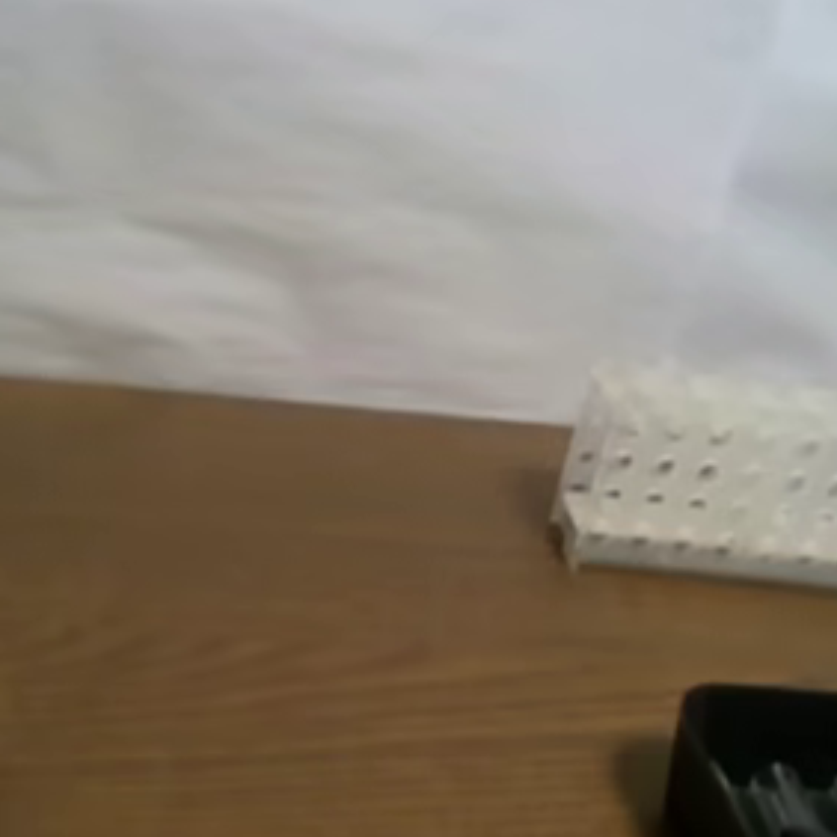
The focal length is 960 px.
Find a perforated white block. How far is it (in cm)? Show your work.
Position in the image: (737, 479)
Edge pixels: (750, 577), (770, 385)
Span in pixels = sqrt((770 - 750)^2 + (577 - 385)^2) = 193 px
Actual span: about 9.7 cm
Depth = focal length * actual span / span in pixels = 960 * 9.7 / 193 = 48.2 cm
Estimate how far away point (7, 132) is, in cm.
54.6
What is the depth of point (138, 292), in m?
0.60
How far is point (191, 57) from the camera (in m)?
0.53
